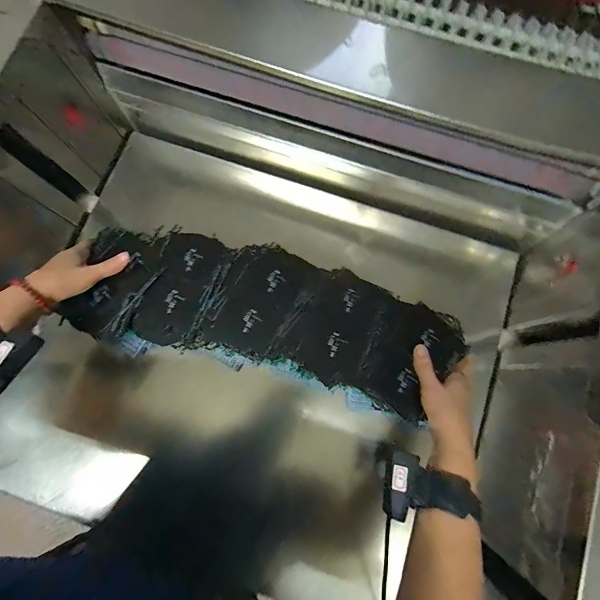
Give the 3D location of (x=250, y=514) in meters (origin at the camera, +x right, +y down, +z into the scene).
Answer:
(-0.086, 0.374, 0.624)

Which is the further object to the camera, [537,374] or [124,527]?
[124,527]

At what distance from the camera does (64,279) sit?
441 mm

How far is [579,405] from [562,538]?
12.9cm

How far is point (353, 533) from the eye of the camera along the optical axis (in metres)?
0.585

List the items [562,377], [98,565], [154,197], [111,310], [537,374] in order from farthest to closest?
[154,197] → [98,565] → [111,310] → [537,374] → [562,377]

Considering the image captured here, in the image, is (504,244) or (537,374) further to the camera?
(504,244)

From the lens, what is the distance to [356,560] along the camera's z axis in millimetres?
542

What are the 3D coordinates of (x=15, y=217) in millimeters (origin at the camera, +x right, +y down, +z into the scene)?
(-388, -112, 487)

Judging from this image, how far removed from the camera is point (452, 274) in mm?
716

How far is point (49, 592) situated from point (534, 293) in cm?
85.9

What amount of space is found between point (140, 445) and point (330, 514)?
14.56 inches

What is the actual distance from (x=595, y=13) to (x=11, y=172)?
802 mm

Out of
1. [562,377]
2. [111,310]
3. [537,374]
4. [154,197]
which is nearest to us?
[562,377]

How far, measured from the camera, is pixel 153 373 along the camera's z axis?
67.5 cm

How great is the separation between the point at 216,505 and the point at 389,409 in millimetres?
393

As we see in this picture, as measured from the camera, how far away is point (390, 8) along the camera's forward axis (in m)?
0.489

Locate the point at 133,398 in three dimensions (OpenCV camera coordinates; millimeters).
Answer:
(-311, 184, 667)

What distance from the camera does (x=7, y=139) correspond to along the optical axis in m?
0.423

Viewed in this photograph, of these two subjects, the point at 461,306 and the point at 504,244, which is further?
the point at 461,306

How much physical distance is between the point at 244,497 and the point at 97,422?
298mm

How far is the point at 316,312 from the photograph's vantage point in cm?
47.5

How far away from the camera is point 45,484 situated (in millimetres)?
518
